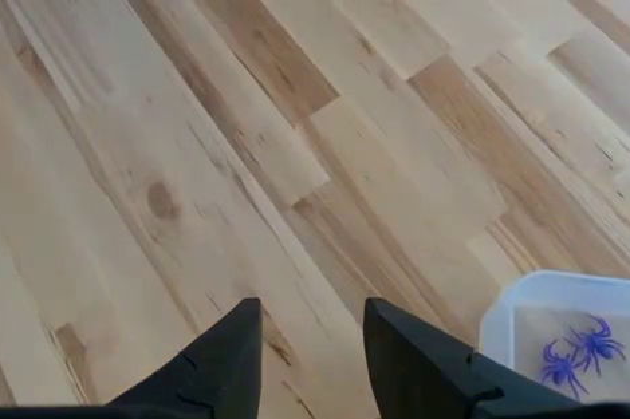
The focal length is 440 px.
Q1. What depth would a depth sensor at the camera report for the purple spider seen at (559, 367)? Roughly is fine.
A1. 26 cm.

Q2. Estimate the sideways and vertical offset of the purple spider seen at (559, 367) from the gripper's line of sight. Roughly is fine.
A2. Right by 16 cm; down by 11 cm.

